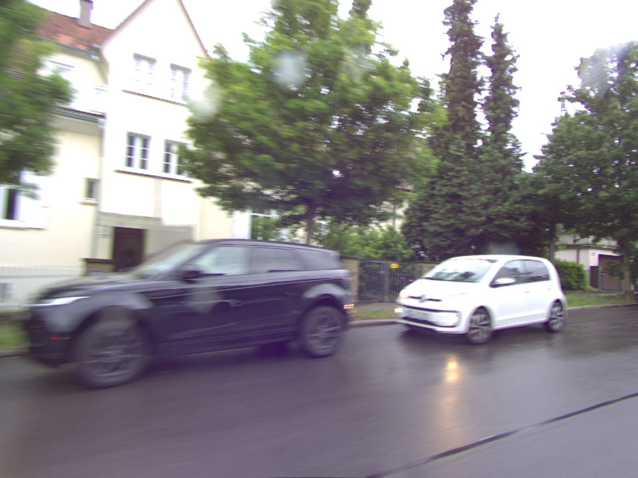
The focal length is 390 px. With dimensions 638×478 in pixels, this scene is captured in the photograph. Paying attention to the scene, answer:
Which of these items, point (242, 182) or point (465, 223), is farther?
point (465, 223)

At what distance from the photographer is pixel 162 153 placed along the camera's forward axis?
13594mm

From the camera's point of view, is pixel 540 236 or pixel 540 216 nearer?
pixel 540 216

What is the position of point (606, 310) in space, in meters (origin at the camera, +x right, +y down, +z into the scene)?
(7.49, 1.79, 10.27)

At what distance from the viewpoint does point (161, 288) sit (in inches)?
168

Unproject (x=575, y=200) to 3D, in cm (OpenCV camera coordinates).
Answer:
(927, -134, 1427)

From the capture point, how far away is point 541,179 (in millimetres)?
14129

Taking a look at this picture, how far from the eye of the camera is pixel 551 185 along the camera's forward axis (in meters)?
13.2

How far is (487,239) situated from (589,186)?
4157 millimetres

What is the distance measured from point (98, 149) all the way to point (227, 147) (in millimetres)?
6651

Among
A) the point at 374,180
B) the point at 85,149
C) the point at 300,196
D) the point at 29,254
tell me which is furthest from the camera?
the point at 85,149

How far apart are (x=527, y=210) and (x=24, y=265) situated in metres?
18.4

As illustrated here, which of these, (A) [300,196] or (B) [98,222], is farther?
(B) [98,222]

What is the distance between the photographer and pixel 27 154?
6.38 metres

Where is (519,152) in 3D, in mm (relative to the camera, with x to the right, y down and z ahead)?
(8196, -3389, 16120)

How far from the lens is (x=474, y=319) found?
258 inches

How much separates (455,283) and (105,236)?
32.5 ft

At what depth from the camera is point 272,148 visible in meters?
7.45

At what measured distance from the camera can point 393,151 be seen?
27.0 ft

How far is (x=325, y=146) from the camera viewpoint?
7569 mm

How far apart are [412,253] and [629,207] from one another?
25.2 feet

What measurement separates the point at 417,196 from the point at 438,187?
2.99 ft

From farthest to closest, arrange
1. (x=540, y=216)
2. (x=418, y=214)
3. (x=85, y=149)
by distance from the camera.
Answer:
(x=418, y=214), (x=540, y=216), (x=85, y=149)
